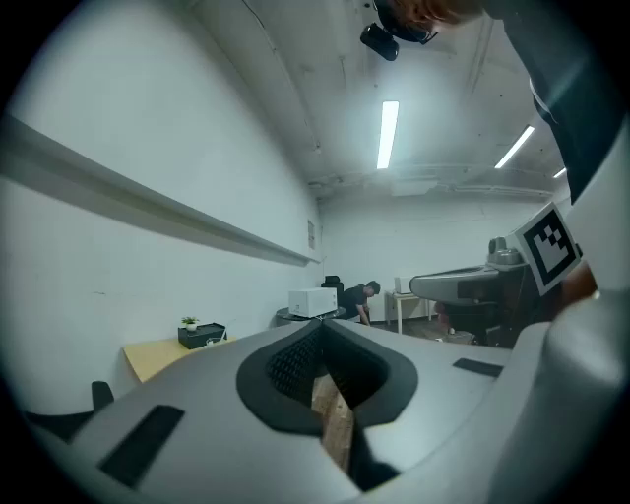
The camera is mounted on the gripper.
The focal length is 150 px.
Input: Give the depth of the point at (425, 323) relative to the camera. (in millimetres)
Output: I'd say 2426mm.
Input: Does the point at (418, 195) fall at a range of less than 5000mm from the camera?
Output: Yes.
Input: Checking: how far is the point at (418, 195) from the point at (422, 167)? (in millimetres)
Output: About 923mm.
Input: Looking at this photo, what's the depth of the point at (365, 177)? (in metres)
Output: 2.882m or so.
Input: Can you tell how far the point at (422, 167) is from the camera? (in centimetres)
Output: It's about 240.9cm away.
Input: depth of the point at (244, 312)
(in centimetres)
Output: It's 120.2cm away.
